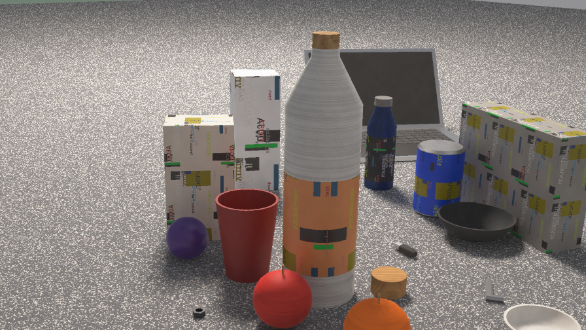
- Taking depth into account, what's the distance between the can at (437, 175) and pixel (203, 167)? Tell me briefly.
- About 0.361 meters, straight-line.
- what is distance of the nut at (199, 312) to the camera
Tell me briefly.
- About 0.764 meters.
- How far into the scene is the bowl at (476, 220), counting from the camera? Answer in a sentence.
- I'd say 1.036 meters.
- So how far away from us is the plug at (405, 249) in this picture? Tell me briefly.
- Around 0.929 meters.
